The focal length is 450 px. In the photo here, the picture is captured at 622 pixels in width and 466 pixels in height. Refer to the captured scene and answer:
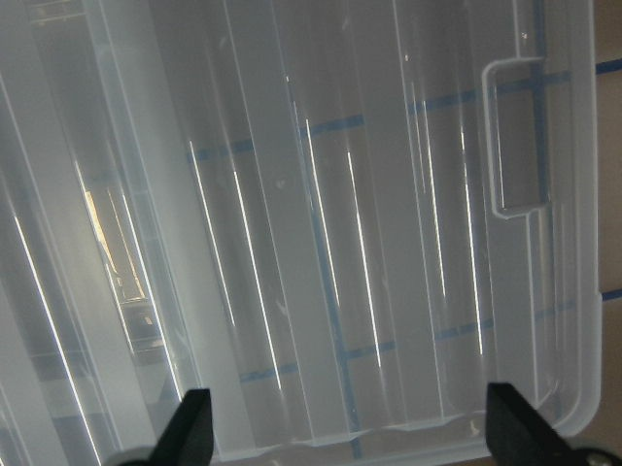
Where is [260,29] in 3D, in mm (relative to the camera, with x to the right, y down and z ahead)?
(-46, -180, 399)

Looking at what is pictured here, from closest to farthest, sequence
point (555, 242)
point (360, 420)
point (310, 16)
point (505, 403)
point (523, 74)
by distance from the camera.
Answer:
1. point (505, 403)
2. point (310, 16)
3. point (523, 74)
4. point (555, 242)
5. point (360, 420)

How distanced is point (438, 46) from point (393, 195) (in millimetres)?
143

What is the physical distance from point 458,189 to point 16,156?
414mm

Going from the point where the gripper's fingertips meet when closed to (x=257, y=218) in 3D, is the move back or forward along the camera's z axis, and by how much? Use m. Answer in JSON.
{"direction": "forward", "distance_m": 0.280}

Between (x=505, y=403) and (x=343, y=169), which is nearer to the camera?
(x=505, y=403)

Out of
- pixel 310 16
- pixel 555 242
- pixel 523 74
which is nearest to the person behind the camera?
pixel 310 16

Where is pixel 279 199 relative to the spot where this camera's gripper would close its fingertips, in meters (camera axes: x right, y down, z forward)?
(-0.044, -0.090, 0.278)

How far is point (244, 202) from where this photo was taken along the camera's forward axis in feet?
1.428

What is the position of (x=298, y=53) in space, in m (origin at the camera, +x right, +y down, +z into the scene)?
(-0.013, -0.161, 0.407)

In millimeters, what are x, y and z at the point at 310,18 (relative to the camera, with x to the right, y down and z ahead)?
(-2, -190, 400)

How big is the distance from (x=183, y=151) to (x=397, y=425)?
0.376 metres

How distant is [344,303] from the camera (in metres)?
0.470

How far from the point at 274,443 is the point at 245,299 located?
0.174 m

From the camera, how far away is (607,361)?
51.3 cm

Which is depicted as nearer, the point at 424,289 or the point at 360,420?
the point at 424,289

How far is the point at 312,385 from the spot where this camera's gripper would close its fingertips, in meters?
0.348

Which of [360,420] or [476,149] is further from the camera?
[360,420]

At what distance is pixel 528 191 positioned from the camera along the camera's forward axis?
1.494 ft

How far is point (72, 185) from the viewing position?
41.6 cm

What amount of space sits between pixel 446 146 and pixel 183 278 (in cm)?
28.8

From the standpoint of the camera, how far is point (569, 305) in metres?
0.490

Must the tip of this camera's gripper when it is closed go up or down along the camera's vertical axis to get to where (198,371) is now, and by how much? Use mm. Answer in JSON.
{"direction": "down", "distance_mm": 87}

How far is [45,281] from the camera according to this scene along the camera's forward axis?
0.434m

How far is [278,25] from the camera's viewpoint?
39.9 cm

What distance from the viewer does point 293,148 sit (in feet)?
1.400

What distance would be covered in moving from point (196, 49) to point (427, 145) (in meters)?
0.229
